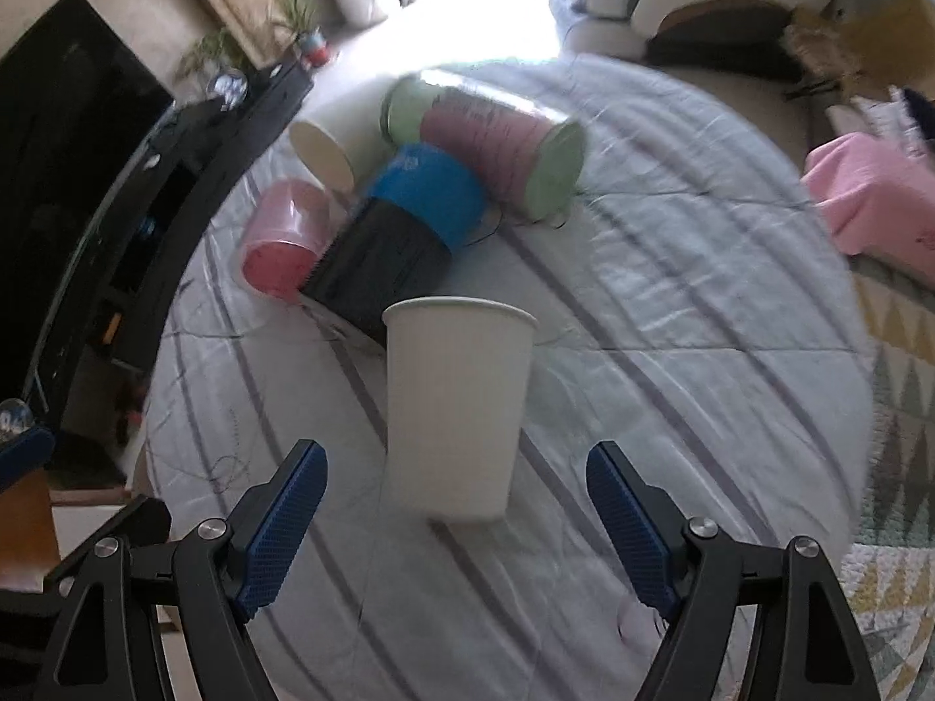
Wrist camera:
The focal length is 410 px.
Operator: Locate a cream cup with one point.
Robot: <324, 153>
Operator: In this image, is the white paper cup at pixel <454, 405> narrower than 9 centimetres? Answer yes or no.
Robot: yes
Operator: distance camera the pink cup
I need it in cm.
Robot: 22.1 centimetres
